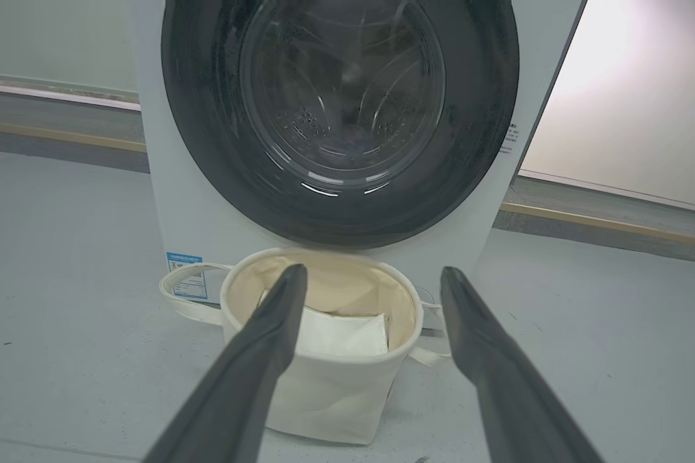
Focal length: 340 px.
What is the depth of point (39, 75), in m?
1.299
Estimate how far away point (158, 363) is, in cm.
59.9
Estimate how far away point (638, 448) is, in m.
0.626
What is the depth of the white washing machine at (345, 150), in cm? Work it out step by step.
Real size ≈ 60.1 cm
Edge pixels: (147, 150), (523, 150)
Apparent size = 523 - 147 = 376 px
Depth = focal length * real size / apparent size = 340 * 60.1 / 376 = 54.3 cm
